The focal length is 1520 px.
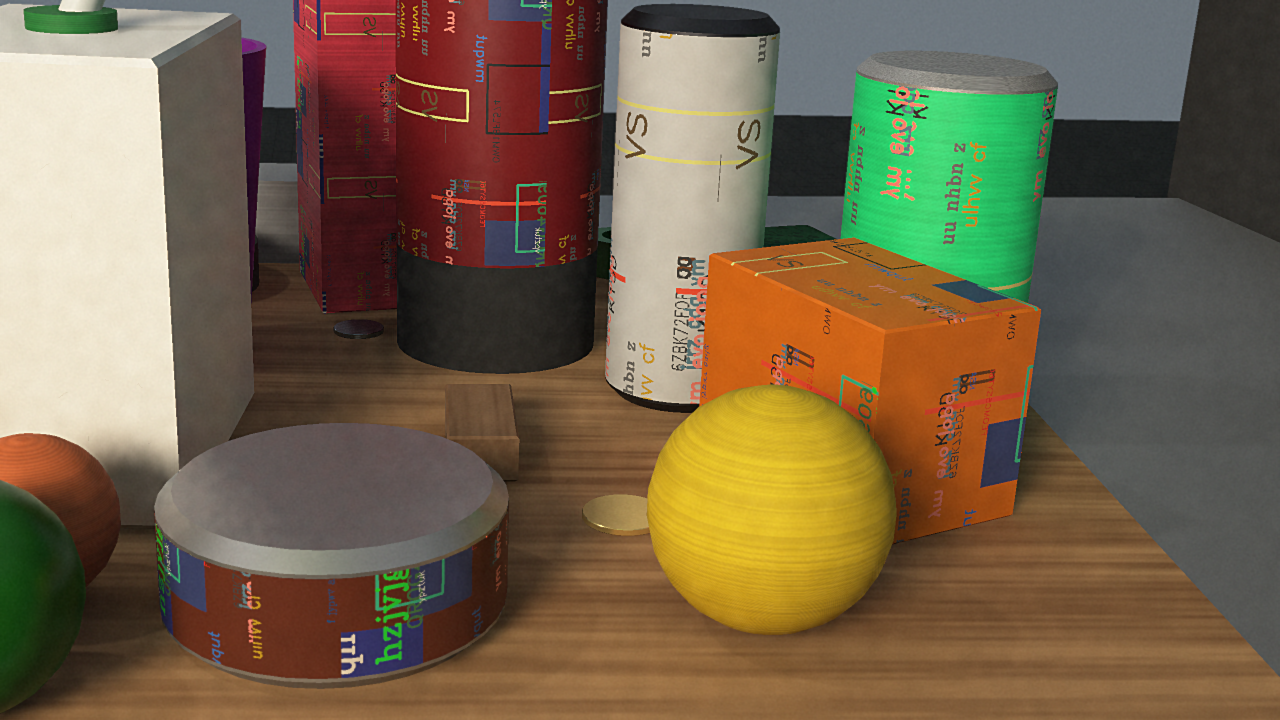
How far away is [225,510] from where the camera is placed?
35.3 cm

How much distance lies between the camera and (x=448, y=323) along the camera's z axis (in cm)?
55.1

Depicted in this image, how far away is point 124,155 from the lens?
1.261 ft

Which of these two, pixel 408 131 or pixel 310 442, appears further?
pixel 408 131

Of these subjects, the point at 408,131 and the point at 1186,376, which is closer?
the point at 408,131

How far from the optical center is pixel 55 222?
389 millimetres

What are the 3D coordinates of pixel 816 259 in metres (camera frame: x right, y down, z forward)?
(0.055, -0.031, 0.473)

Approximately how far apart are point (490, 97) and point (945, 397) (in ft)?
0.64

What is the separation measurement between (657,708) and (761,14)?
0.25 metres

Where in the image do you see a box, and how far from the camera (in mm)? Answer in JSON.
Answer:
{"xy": [885, 364], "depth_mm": 410}

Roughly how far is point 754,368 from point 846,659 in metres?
0.12

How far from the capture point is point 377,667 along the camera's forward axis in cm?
34.4

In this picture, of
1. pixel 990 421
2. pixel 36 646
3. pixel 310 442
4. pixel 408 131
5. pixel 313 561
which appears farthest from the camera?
pixel 408 131

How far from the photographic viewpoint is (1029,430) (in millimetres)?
526

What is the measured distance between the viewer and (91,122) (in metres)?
0.38

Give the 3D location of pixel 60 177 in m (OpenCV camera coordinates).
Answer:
(-0.147, -0.046, 0.385)

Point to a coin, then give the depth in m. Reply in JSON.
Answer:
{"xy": [358, 329], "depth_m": 0.589}

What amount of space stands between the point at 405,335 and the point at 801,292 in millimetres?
188

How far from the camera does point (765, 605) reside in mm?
355
